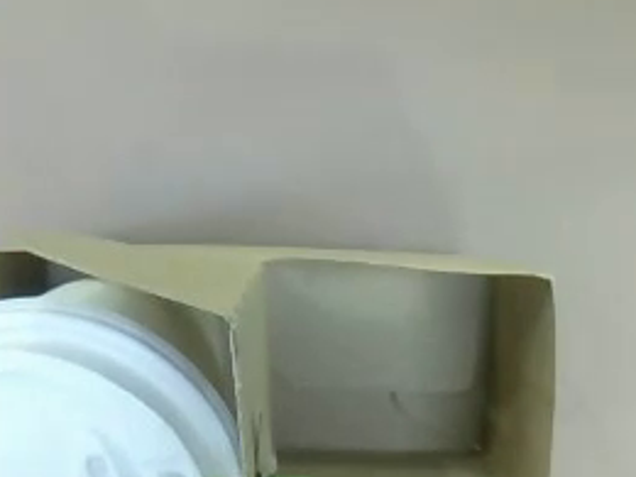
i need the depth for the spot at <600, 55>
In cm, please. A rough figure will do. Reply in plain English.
From the viewpoint of this photo, the spot at <600, 55> is 39cm away.
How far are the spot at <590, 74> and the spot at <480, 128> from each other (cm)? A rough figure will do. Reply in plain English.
The straight-line distance between the spot at <590, 74> and the spot at <480, 128> is 6cm.
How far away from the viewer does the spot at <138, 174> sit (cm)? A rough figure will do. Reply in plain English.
In this image, the depth of the spot at <138, 174> is roughly 37cm.
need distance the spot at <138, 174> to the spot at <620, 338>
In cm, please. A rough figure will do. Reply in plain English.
The spot at <138, 174> and the spot at <620, 338> are 23cm apart.
